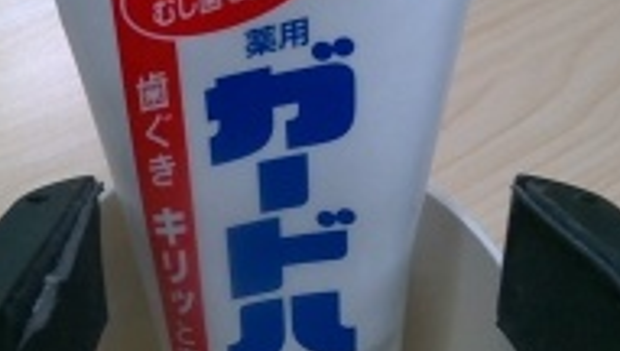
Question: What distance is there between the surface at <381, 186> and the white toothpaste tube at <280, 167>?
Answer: 0.6 in

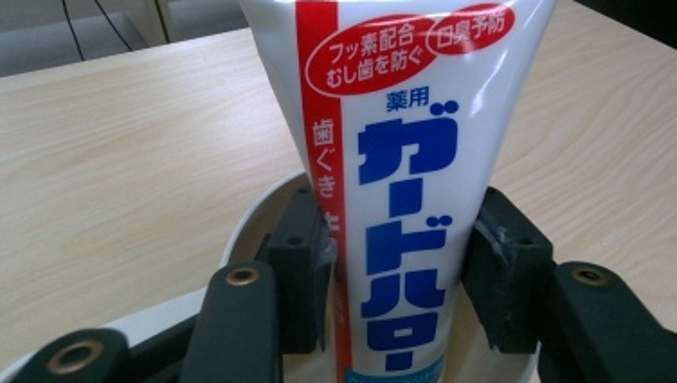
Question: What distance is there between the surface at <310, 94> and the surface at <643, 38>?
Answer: 19.3 in

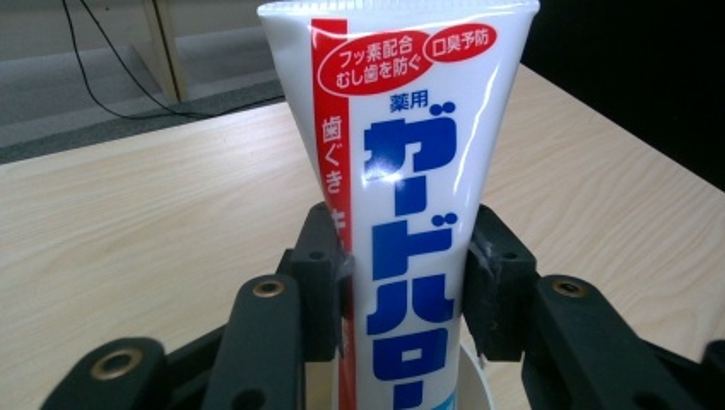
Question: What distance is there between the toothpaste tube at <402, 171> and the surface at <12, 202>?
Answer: 12.2 in

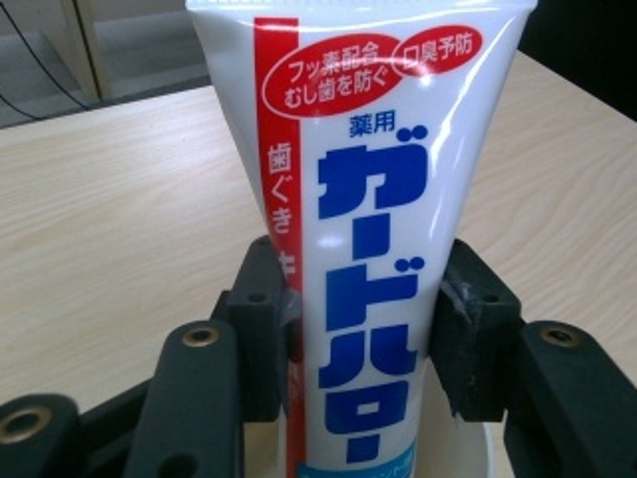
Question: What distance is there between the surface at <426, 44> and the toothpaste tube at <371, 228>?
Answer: 1.2 in

